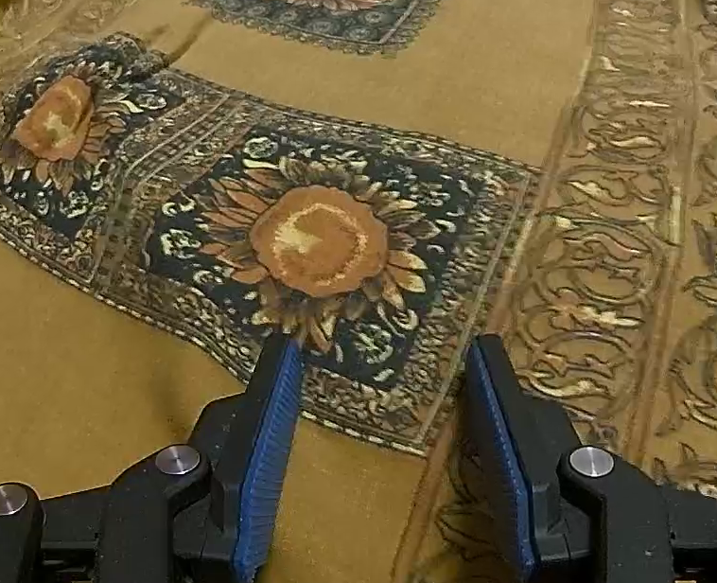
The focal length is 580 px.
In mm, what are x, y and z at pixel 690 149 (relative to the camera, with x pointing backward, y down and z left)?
(-152, -40, -100)

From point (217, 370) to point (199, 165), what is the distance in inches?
2.63

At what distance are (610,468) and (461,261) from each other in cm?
7.3

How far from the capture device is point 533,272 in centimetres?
13.9

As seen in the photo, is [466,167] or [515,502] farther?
[466,167]

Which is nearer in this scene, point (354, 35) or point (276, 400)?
point (276, 400)

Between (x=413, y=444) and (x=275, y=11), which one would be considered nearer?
(x=413, y=444)

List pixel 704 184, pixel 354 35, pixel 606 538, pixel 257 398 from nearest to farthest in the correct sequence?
pixel 606 538, pixel 257 398, pixel 704 184, pixel 354 35

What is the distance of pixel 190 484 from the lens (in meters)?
0.08

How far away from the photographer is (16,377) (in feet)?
0.42

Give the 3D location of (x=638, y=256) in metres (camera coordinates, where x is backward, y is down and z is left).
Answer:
(-0.136, -0.007, -0.071)

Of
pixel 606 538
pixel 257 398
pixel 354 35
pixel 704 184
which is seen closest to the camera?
pixel 606 538

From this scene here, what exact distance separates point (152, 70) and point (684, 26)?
0.21m

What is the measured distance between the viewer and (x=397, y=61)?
0.19m

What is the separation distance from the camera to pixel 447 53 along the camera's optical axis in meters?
0.19

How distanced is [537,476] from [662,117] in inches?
5.30

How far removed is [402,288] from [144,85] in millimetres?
123

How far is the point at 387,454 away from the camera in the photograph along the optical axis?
11.6cm

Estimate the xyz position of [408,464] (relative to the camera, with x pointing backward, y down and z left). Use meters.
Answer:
(-0.114, 0.035, -0.010)

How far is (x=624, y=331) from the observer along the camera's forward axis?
126mm

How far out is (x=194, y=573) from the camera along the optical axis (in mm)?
72

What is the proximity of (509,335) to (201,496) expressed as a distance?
0.255ft

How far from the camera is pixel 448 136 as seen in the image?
16.8 cm
